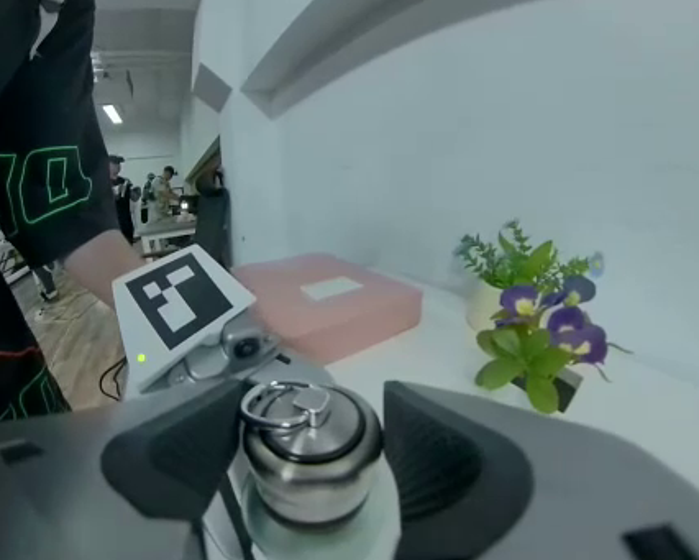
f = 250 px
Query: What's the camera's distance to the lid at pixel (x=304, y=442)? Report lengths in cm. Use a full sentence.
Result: The lid at pixel (x=304, y=442) is at a depth of 7.9 centimetres.
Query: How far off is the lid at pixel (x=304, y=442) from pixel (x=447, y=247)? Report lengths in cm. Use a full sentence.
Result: From pixel (x=447, y=247) to the lid at pixel (x=304, y=442) it is 51.7 centimetres.
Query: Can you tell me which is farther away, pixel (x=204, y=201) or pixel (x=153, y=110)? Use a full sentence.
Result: Depth comparison of pixel (x=204, y=201) and pixel (x=153, y=110): the farther is pixel (x=153, y=110).
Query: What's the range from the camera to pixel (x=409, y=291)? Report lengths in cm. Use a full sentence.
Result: Pixel (x=409, y=291) is at a depth of 38.7 centimetres.
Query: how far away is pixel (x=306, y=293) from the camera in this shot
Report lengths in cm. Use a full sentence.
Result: The distance from the camera to pixel (x=306, y=293) is 37.3 centimetres.
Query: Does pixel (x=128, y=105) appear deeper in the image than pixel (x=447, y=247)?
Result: yes
